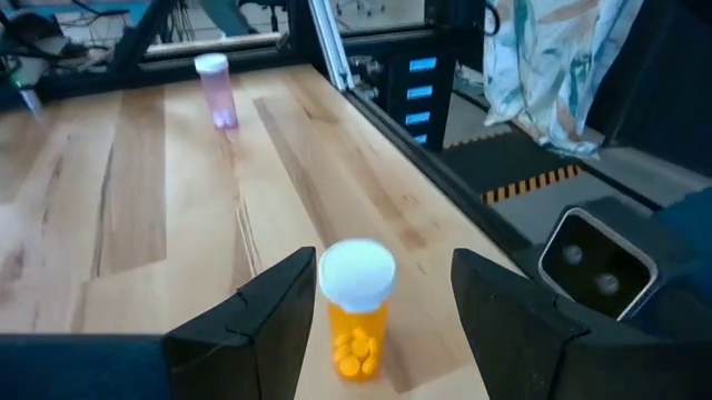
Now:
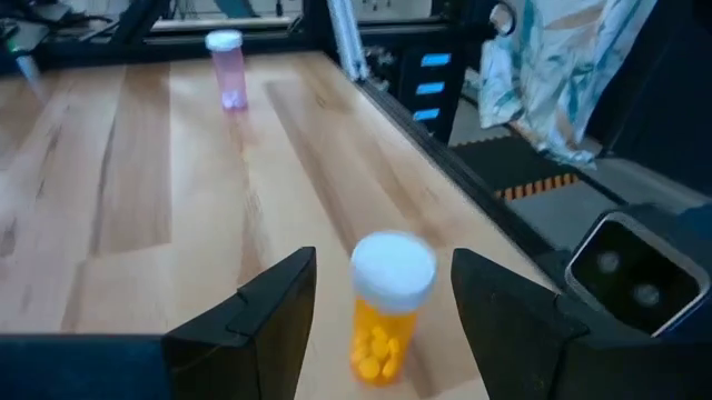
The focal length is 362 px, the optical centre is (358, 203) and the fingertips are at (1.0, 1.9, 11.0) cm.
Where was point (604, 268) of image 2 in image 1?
[569, 260]
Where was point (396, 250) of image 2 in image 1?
[360, 257]
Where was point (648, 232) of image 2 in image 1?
[603, 226]
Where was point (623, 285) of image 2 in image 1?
[587, 275]
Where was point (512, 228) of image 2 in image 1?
[491, 228]
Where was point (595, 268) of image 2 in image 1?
[562, 260]
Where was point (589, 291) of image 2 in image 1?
[556, 283]
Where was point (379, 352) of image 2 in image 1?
[359, 351]
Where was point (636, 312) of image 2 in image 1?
[601, 301]
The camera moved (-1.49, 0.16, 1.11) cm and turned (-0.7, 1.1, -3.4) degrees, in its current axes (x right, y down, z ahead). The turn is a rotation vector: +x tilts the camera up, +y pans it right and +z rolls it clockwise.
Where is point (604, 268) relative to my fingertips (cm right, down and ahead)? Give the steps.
Same point in image 1: (569, 260)
Lens distortion: small
Corrected for the turn = (569, 260) rotated by (0.7, -1.1, 3.4) degrees = (556, 267)
Disparity in x = 556 - 604 = -48 px
Pixels from centre = 556 - 358 = 198 px
Depth = (focal length × move right - pixels from centre × move ahead) / disparity = (362 × (-1.49) - 198 × 1.11) / (-48) = (-539.38 - 219.78) / (-48) = -759.16 / (-48) = 15.8 cm
Right of the camera ≈ 10.9 cm
Down from the camera ≈ 2.9 cm
Offset = (right, down, depth) - fingertips = (10.9, 2.9, 15.8) - (1.0, 1.9, 11.0) = (9.9, 1.0, 4.8) cm
Would closing now pinch that exact spot? no
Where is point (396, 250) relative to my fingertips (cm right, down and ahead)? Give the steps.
Same point in image 1: (360, 257)
Lens distortion: small
Corrected for the turn = (360, 257) rotated by (0.7, -1.1, 3.4) degrees = (350, 252)
Disparity in x = 350 - 396 = -46 px
Pixels from centre = 350 - 358 = -8 px
Depth = (focal length × move right - pixels from centre × move ahead) / disparity = (362 × (-1.49) - (-8) × 1.11) / (-46) = (-539.38 - (-8.88)) / (-46) = -530.5 / (-46) = 11.5 cm
Right of the camera = (x - centre x) × depth / focal length = (396 - 358) × 11.5 / 362 = 1.2 cm
Down from the camera = (y - centre y) × depth / focal length = (250 - 203) × 11.5 / 362 = 1.5 cm
Offset = (right, down, depth) - fingertips = (1.2, 1.5, 11.5) - (1.0, 1.9, 11.0) = (0.2, -0.4, 0.5) cm
Would closing now pinch that exact spot? maybe
